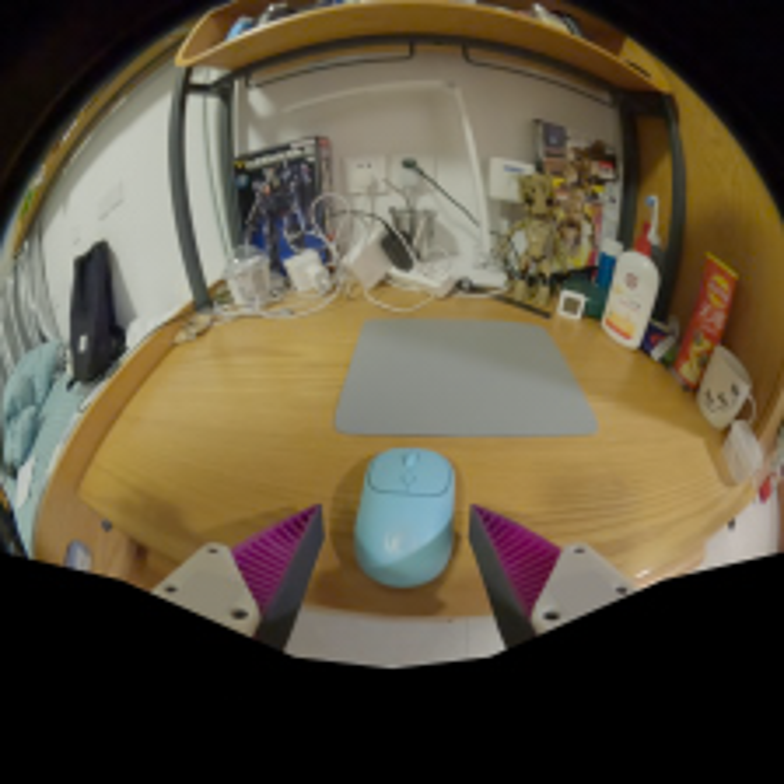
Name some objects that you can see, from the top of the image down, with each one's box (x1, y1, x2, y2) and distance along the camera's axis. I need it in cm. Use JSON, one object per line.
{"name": "white wall socket", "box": [343, 154, 388, 196], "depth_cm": 49.9}
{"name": "white wall socket", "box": [388, 154, 438, 192], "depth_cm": 50.0}
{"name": "gold robot figurine", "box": [511, 175, 556, 308], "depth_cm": 39.2}
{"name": "white power adapter", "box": [343, 228, 392, 290], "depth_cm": 48.1}
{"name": "white power adapter", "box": [287, 248, 329, 290], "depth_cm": 51.0}
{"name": "white lotion bottle", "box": [602, 252, 662, 350], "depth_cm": 30.9}
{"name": "white power strip", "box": [388, 266, 455, 298], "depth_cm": 45.8}
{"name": "small white square clock", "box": [556, 290, 588, 318], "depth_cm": 42.2}
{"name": "gray mouse pad", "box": [336, 318, 598, 438], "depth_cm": 32.9}
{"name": "light blue computer mouse", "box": [354, 448, 455, 588], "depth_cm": 17.4}

